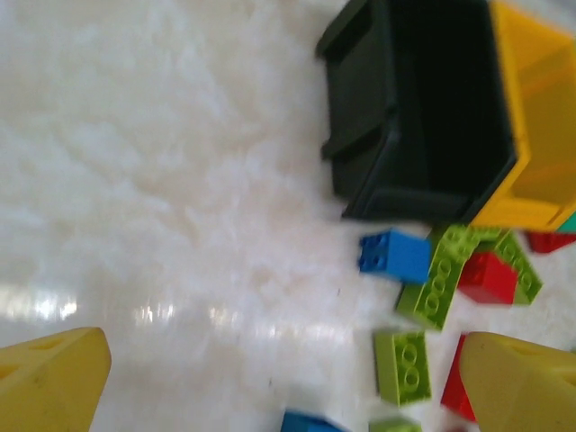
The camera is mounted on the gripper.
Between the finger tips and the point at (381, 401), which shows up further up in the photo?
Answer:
The finger tips are further up in the photo.
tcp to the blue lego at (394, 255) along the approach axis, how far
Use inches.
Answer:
Close to 5.7 in.
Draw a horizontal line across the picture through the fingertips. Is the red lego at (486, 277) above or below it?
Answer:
The red lego at (486, 277) appears above the fingertips in the picture.
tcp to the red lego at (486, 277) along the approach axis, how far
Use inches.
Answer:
Close to 6.6 in.
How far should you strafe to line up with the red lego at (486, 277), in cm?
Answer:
Probably 16.5 cm right.
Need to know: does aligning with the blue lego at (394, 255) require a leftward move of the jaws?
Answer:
no
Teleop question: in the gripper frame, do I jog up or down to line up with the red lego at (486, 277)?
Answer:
The gripper should go down.
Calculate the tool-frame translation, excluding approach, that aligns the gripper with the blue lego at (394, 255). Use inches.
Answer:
Move 3.1 in right and 2.4 in down.
